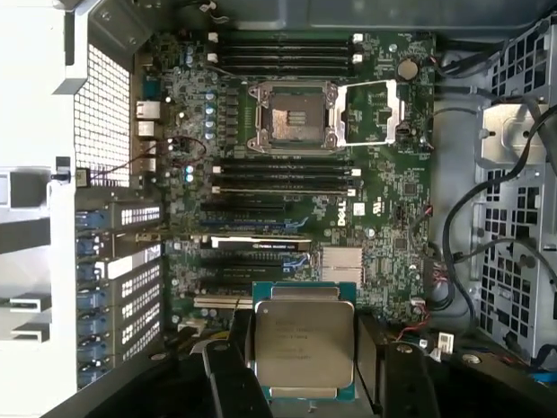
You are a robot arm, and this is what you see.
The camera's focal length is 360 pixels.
camera range to the point at <120, 324>: 11.5 in.
the cpu near <303, 346> depth value: 6.0 in.
the point at <84, 357> z distance from camera: 10.1 in.
lens-to-point at <236, 227> distance: 15.1 in.
direct distance the point at <338, 63>–the cpu near <303, 346>: 12.1 in.
